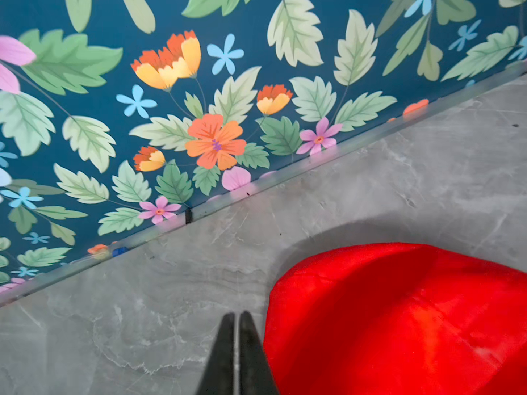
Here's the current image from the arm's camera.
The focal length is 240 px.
- Along the approach vector, what's the offset from the TCP to the hood located at (423, 326)?
a. 5.3 cm b. 7.5 cm c. 2.6 cm d. 3.7 cm
- d. 3.7 cm
- Need the left-right offset of the hood located at (423, 326) wrt the fingertips.
a. right: 11.4 cm b. left: 11.4 cm
- a. right: 11.4 cm
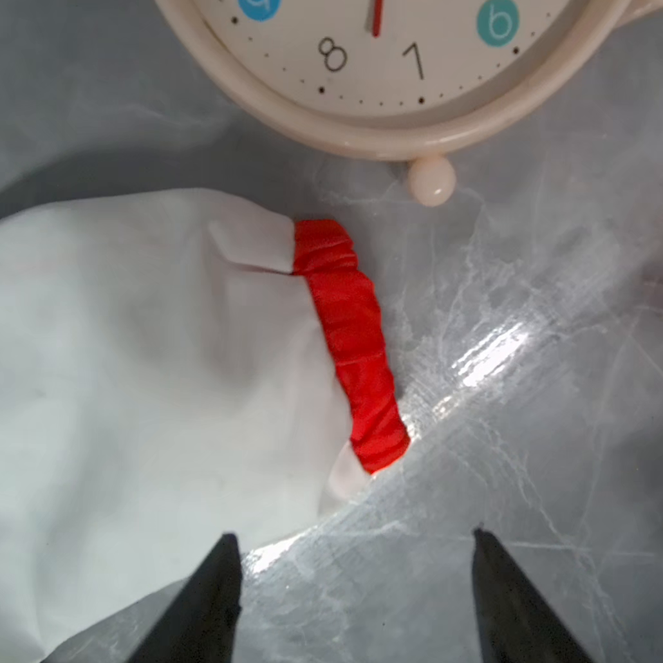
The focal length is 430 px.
- Along the approach vector, what's the offset from the TCP to the clock located at (409, 36)?
a. 6.0 cm b. 10.0 cm
- a. 6.0 cm
- Need the left-right offset of the clock located at (409, 36) wrt the fingertips. I need it in cm.
- Right: 1.7 cm
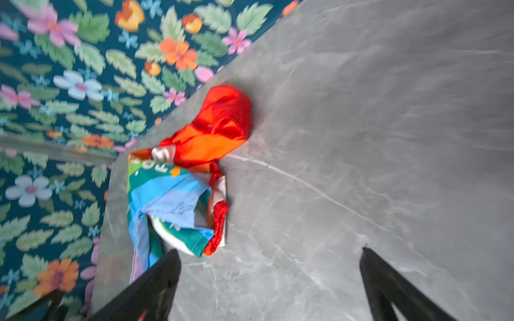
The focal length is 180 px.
- Along the approach vector, what's the offset from the TCP to the jacket located at (177, 194)?
a. 12.6 cm b. 30.7 cm c. 19.7 cm
- c. 19.7 cm
- Need the left-right offset of the jacket located at (177, 194) wrt the fingertips.
a. right: 15.2 cm b. left: 15.2 cm
- b. left: 15.2 cm
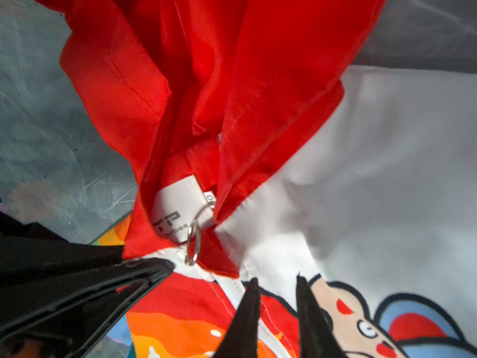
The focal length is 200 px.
- Along the approach vector, what's the offset from the TCP to the white label located at (177, 213)? I need it in cm.
- 2.3 cm
- Need the left-right offset of the white label located at (177, 213) wrt the fingertips.
a. left: 4.9 cm b. right: 4.9 cm
- a. left: 4.9 cm
